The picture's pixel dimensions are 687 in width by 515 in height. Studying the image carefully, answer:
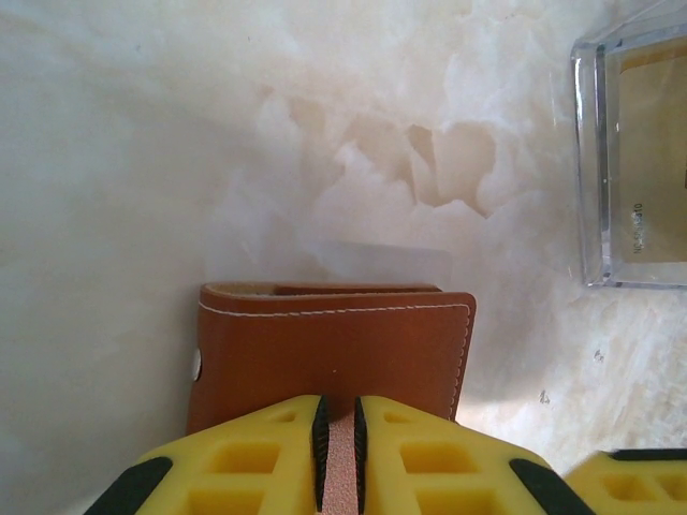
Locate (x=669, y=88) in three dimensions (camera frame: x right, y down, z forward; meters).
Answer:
(0.121, -0.063, 0.152)

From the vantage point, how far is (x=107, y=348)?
0.079 metres

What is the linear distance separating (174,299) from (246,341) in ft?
0.058

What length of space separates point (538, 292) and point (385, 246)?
8.9 cm

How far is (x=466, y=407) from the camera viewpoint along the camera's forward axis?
156 millimetres

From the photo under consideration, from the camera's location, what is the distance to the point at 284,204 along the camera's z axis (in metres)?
0.095

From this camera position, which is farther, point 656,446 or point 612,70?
point 656,446

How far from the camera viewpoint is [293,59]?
89 millimetres

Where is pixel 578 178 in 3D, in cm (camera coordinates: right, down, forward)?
(9.8, -3.4, 17.0)

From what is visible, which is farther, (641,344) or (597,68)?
(641,344)

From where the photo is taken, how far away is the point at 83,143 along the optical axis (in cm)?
7.0

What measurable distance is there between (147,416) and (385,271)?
0.221 feet

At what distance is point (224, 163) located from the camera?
8.5 centimetres

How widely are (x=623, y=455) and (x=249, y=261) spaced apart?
0.118 m

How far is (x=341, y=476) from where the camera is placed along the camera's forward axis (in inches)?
4.02

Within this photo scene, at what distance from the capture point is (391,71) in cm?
10.5

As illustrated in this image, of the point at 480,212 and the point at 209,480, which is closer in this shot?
the point at 209,480

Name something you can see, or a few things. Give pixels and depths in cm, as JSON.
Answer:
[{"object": "yellowish credit card", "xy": [649, 161], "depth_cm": 16.7}]
